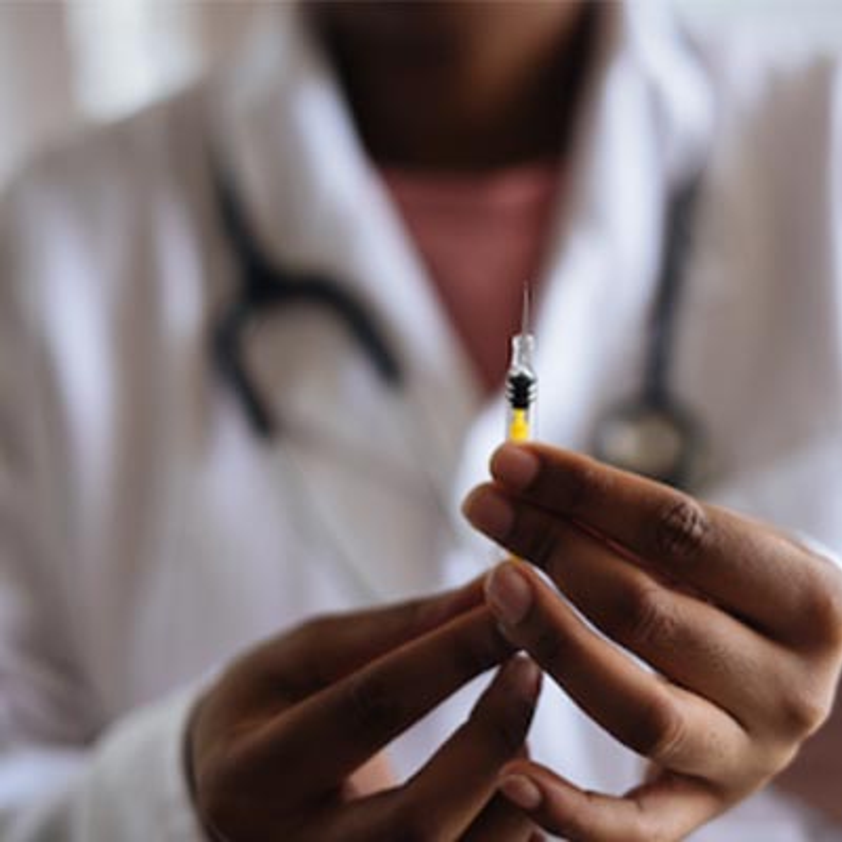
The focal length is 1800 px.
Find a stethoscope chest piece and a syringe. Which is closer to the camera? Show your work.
Stethoscope chest piece: pixel (655, 443), depth: about 68.8 cm
Syringe: pixel (520, 379), depth: about 48.7 cm
Comparison: 48.7 < 68.8
Closer: syringe
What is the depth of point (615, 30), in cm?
74.4
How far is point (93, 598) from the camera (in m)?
0.722
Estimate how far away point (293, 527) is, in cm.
70.8
